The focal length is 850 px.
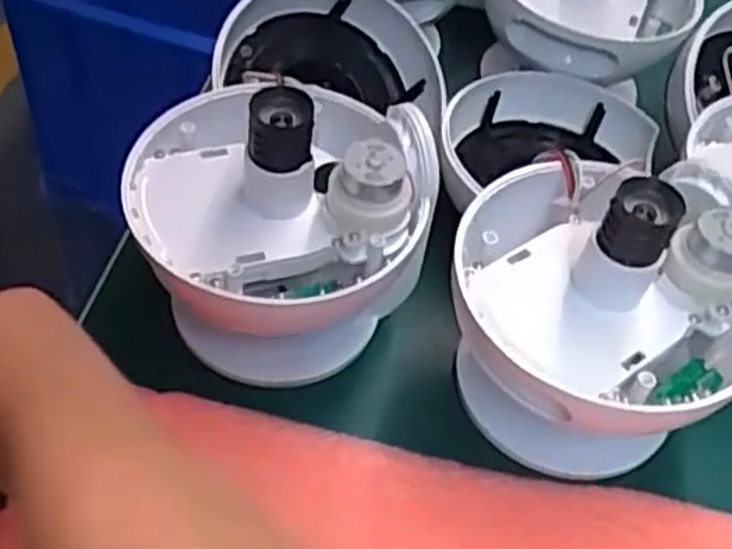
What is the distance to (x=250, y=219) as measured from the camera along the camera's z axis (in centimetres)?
33.4

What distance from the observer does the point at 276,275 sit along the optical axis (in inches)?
12.98

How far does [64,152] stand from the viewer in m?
1.01

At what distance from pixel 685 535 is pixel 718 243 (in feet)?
0.37

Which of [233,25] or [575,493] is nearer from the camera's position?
[575,493]

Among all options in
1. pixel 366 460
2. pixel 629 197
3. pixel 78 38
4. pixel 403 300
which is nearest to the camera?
pixel 629 197

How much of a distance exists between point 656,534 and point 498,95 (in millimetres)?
225

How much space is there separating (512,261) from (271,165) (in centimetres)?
10.0

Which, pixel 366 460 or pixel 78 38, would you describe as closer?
pixel 366 460

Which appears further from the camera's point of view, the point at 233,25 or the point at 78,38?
the point at 78,38

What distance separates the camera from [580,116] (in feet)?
1.54

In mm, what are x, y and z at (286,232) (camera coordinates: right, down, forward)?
(-31, -17, 334)

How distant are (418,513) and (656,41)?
10.65 inches

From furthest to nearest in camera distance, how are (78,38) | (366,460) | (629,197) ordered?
(78,38) > (366,460) > (629,197)

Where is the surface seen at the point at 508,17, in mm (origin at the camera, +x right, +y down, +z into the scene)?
(74, -134, 447)

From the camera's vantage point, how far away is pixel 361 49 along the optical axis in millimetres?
452

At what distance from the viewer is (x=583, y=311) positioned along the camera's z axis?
1.062 ft

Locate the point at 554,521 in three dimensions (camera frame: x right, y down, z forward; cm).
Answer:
(7.2, 9.4, 32.8)

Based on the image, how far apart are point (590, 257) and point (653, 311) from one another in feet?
0.10

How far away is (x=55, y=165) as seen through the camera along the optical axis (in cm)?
103.6

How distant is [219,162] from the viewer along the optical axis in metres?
0.35

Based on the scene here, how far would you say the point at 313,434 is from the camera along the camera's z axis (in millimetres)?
337

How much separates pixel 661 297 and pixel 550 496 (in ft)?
0.29
